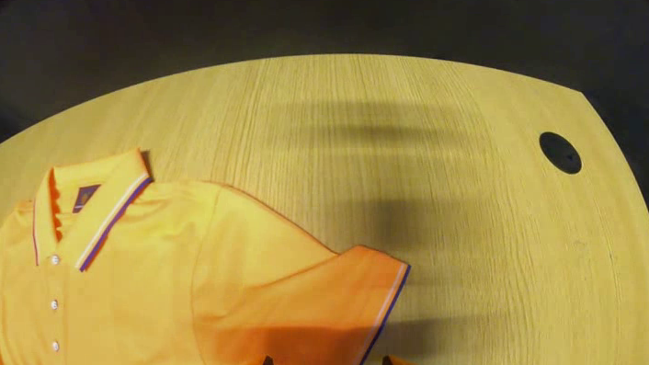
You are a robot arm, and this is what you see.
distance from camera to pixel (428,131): 9in
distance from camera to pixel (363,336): 6in
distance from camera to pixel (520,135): 9in
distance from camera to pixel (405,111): 10in
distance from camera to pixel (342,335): 6in
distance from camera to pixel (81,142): 11in
